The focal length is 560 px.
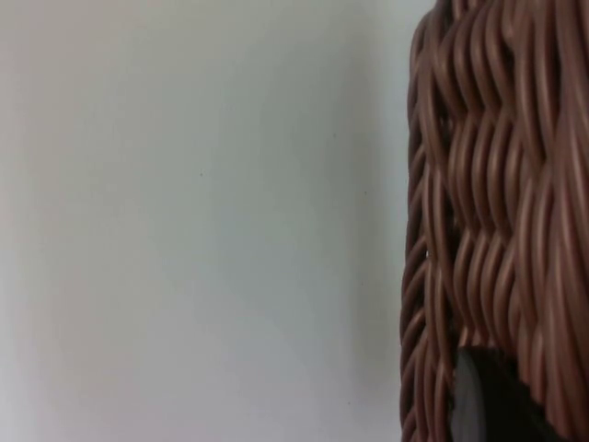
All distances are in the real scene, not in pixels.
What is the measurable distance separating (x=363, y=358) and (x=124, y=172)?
0.19 m

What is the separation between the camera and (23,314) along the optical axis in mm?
273

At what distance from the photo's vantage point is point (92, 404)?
28.7 cm

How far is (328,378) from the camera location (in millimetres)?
351

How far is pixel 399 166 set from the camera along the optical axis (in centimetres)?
38.3

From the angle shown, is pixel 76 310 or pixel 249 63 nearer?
pixel 76 310

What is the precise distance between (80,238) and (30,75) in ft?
0.27

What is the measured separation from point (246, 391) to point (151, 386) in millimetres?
55

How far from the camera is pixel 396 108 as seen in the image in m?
0.38

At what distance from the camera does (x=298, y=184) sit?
0.35m

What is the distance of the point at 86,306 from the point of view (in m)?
0.29

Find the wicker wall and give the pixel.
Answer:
(498, 185)

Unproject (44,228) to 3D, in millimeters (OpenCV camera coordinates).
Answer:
(-124, -1, 279)

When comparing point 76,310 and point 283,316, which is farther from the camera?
point 283,316

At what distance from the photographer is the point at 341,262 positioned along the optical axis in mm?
359

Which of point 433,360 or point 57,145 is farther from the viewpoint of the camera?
point 57,145

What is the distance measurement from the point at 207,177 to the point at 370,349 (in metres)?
0.15

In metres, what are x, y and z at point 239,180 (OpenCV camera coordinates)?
(-0.034, -0.030, 0.328)
